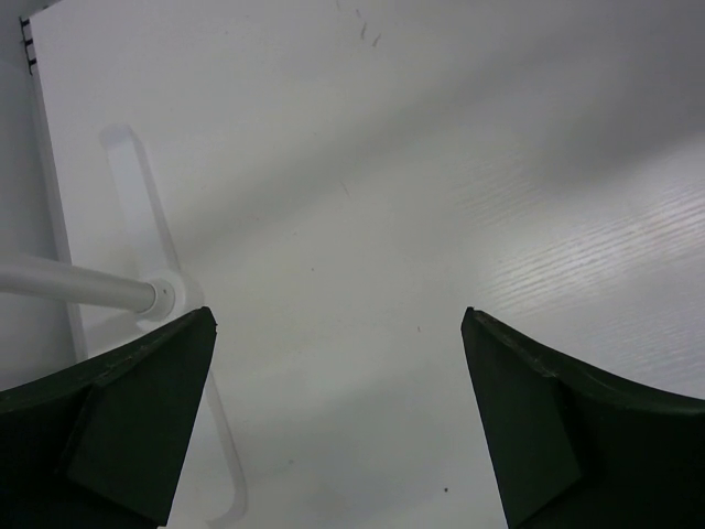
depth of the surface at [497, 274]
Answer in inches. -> 13.0
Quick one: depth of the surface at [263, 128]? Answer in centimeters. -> 40.6
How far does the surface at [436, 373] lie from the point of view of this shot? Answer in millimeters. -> 329
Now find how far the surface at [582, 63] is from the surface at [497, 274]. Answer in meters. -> 0.186
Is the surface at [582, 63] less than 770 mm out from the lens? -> Yes.
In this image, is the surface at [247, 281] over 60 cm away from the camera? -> No.
